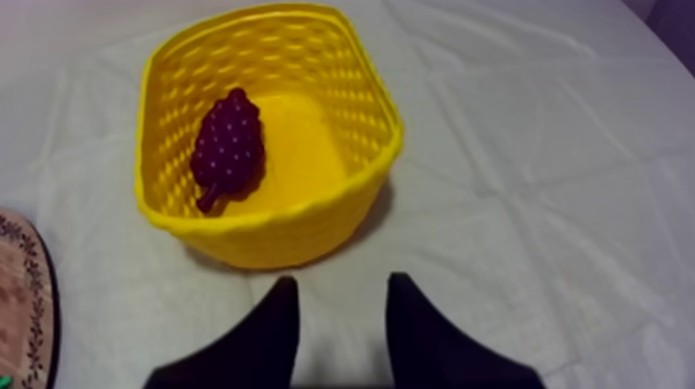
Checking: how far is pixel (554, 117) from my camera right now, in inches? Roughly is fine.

Maybe 16 in.

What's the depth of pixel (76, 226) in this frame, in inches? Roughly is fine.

Depth: 13 in.

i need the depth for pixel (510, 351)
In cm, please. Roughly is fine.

Roughly 28 cm.

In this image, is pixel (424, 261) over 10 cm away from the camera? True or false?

True.

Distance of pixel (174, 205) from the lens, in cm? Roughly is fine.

Pixel (174, 205) sits about 29 cm away.

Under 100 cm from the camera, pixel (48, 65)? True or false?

True.

